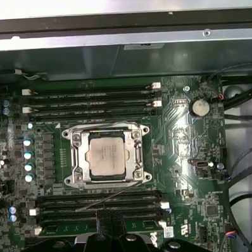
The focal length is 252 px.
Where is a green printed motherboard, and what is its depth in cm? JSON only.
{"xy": [178, 158], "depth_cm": 29.8}
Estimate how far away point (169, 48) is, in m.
0.20
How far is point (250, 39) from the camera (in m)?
0.15
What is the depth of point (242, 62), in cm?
24.4
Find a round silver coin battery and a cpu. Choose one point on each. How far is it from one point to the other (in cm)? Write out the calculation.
Round silver coin battery: pixel (199, 108), depth ≈ 29.3 cm
Cpu: pixel (107, 158), depth ≈ 28.9 cm
Gap across the image ≈ 12.2 cm
Depth gap = 29.3 − 28.9 = 0.4 cm
Straight-line distance = √(gap across the image² + depth gap²) = √(12.2² + 0.4²) = 12.2 cm
